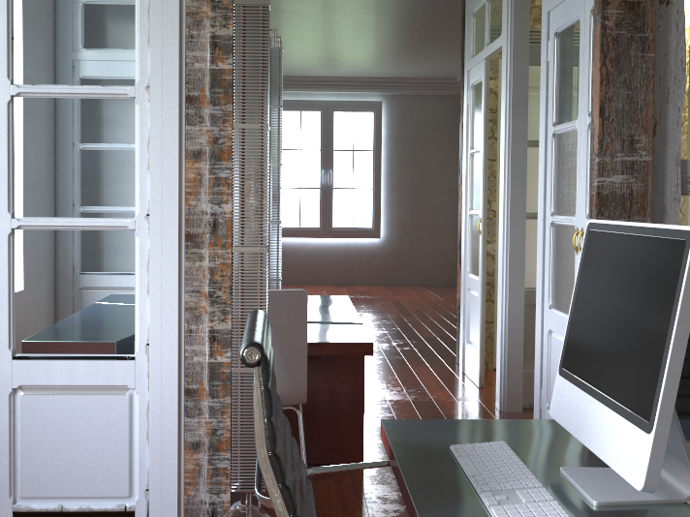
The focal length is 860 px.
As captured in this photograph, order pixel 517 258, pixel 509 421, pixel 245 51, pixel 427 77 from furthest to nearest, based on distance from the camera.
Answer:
pixel 427 77 > pixel 517 258 > pixel 245 51 > pixel 509 421

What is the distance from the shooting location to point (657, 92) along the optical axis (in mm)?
2787

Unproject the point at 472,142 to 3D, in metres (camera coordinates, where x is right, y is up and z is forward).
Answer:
(0.90, 0.82, 6.07)

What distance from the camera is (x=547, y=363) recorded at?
13.9 feet

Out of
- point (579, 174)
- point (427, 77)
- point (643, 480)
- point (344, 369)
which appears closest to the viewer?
point (643, 480)

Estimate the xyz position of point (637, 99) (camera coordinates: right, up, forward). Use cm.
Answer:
(93, 51, 274)

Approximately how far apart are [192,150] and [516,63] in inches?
110

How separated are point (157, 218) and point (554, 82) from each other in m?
2.23

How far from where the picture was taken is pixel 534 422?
204cm

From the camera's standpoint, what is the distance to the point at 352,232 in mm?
12400

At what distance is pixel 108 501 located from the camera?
287cm

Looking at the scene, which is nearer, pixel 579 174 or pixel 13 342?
pixel 13 342

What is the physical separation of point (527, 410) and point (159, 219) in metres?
3.11

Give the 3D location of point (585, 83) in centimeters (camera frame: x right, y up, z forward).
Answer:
(103, 75, 367)

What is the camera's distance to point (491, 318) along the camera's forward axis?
6.39 metres

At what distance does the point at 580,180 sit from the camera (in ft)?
12.2

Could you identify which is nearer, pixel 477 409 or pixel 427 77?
pixel 477 409

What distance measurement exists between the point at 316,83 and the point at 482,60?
681 cm

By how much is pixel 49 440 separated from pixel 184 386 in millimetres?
478

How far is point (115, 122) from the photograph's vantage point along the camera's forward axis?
2.78 meters

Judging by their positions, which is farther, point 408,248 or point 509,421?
point 408,248

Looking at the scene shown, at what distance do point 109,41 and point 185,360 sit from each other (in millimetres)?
1073

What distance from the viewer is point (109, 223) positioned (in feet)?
9.14
